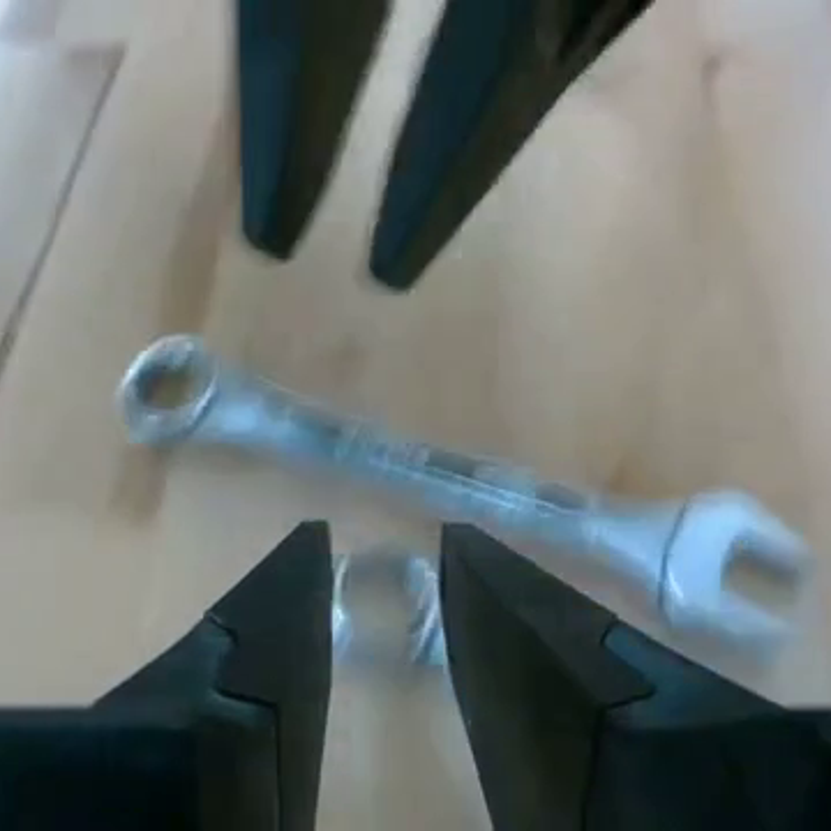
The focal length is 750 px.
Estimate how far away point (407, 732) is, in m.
0.13
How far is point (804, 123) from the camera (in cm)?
21.1
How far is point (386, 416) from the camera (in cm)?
16.4
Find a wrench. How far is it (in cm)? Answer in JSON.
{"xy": [670, 543], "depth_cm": 14.6}
